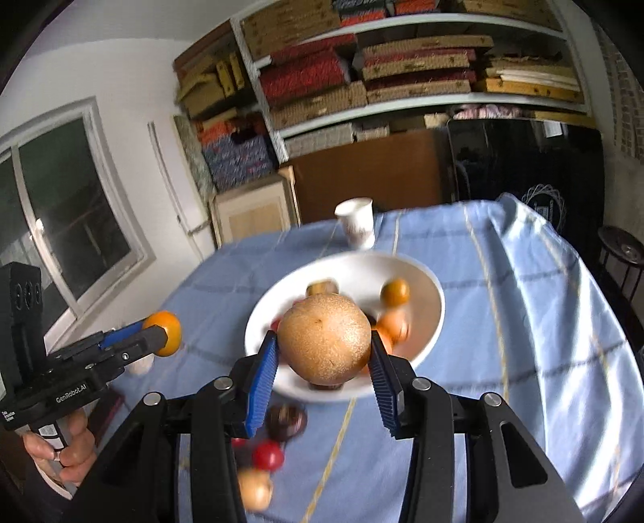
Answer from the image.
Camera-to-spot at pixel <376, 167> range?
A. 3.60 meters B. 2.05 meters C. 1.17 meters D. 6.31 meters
C
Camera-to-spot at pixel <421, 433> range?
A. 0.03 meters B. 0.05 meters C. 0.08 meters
B
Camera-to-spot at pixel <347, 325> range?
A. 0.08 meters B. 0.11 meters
B
